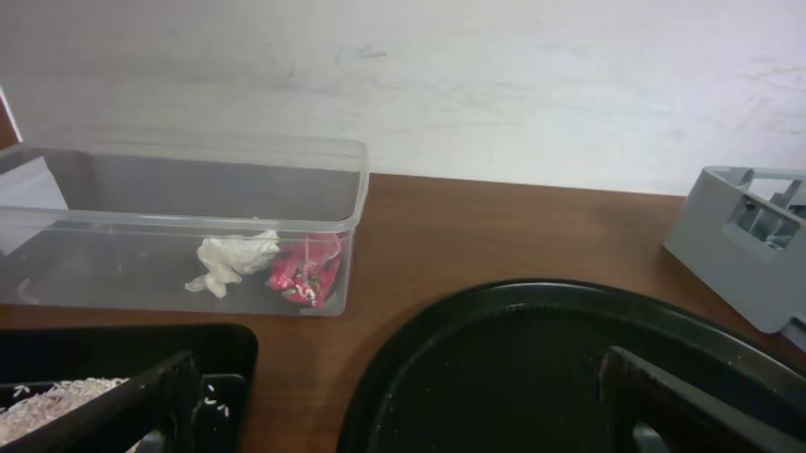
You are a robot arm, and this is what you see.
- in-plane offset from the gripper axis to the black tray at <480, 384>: Right: 5.6 cm, then down: 16.2 cm
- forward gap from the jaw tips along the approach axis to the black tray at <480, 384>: 14.7 cm
